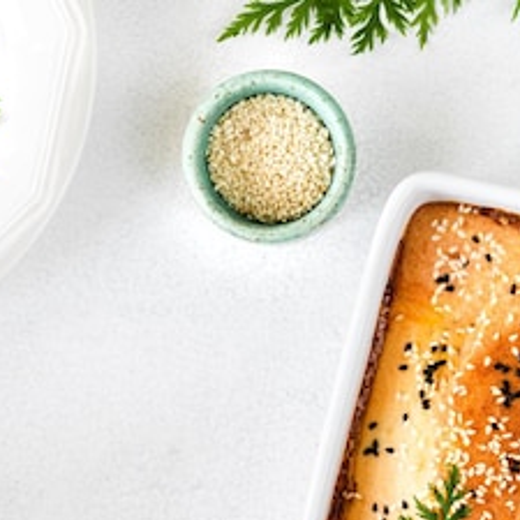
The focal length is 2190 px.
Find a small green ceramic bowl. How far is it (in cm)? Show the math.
Pixel: (250, 91)
Opposite edges: (183, 151), (352, 153)
Size in pixels = √((352 - 183)² + (153 - 151)²) = 169 px
Real size ≈ 6.7 cm
Depth = focal length × real size / size in pixels = 2190 × 6.7 / 169 = 86.8 cm
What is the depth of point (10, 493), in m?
0.909
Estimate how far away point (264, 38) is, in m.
0.895
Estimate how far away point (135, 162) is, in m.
0.898
